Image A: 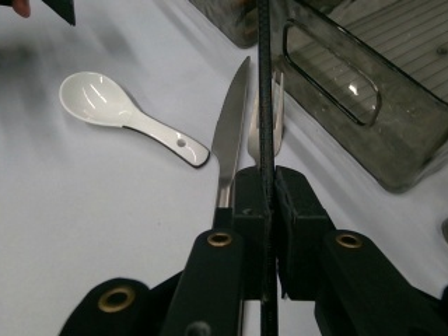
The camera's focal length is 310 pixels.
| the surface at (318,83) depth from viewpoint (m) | 0.193 |
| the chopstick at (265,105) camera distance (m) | 0.098 |
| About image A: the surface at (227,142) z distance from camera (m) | 0.215 |
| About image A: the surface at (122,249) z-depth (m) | 0.186 |
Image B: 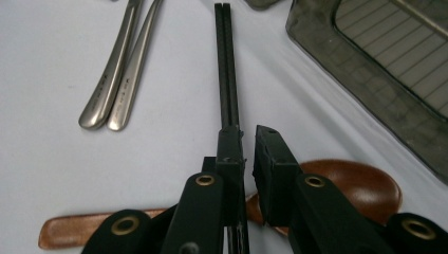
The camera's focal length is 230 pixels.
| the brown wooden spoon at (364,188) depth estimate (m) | 0.114 |
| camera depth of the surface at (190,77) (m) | 0.162 |
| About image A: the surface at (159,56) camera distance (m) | 0.284 |
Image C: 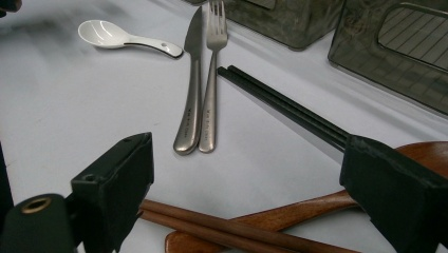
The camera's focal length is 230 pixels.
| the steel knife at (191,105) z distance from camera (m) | 0.189 |
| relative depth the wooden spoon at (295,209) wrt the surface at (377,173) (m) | 0.050 |
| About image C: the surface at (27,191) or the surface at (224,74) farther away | surface at (224,74) |
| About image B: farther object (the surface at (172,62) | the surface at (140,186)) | surface at (172,62) |
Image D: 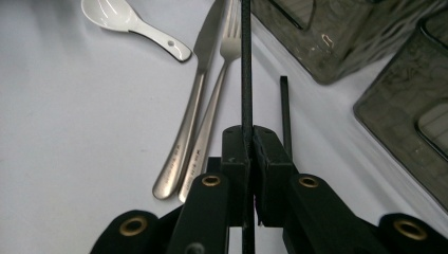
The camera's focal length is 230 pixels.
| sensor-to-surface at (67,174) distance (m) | 0.169 |
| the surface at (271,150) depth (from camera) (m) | 0.080 |
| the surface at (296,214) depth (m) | 0.063 |
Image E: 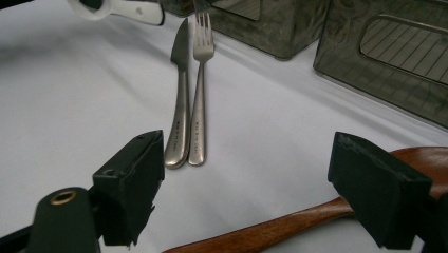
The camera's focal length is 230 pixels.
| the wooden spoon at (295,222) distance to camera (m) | 0.122 |
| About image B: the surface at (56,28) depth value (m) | 0.189 |
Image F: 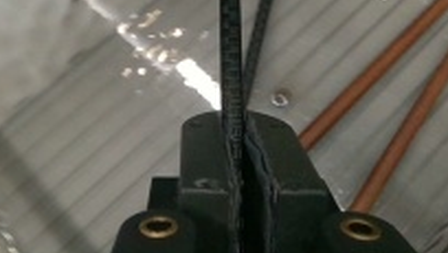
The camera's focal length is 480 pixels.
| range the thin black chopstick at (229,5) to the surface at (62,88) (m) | 0.121 |
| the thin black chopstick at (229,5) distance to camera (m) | 0.101 |
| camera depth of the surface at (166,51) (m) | 0.204 |
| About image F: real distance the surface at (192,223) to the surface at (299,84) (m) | 0.136 |
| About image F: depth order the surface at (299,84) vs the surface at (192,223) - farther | surface at (299,84) |
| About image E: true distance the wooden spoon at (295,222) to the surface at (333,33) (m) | 0.147 |
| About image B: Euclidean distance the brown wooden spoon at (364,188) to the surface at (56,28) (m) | 0.249 |
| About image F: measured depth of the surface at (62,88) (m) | 0.199 |
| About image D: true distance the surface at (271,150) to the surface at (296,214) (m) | 0.024 |
